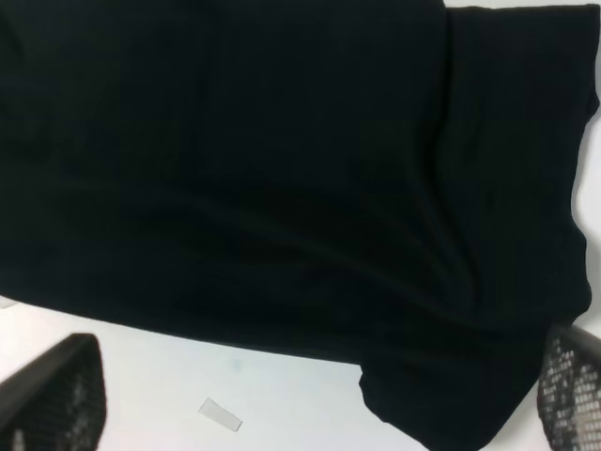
How far is the shirt at 282,169 away from point 521,203? Measure in cm. Use a full sentence.
Answer:
The segment joining the shirt at 282,169 and point 521,203 has a length of 15 cm.
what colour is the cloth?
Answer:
The cloth is black.
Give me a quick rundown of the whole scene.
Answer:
A dark piece of fabric, possibly a garment, is spread over a white surface with some soft folds in it. Blurry textured gripper fingers show at the lower left and lower right corners. A small grey rectangular mark is visible on the surface near the bottom.
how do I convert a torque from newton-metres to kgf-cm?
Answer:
Multiply the newton-metres by about 10.2 to get kgf-cm.
Am I right that point 73,374 is closer to the camera than point 151,249, or not? Return a boolean.
Answer:
true
Compute the depth of point 570,115 in camera coordinates. Measure in cm. Use a full sentence.
Answer:
Seen from the camera, point 570,115 lies at a depth of 35 cm.
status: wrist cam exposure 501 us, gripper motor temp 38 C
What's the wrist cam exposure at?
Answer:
501 us
How far off is the shirt at 282,169 from whoever took this picture? Measure in cm. Use a full sentence.
Answer:
The shirt at 282,169 has a depth from the camera of 36 cm.
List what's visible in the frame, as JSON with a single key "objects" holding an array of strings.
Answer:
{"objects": ["piece of fabric", "flat work surface", "small rectangular mark on the surface", "textured gripper fingers"]}
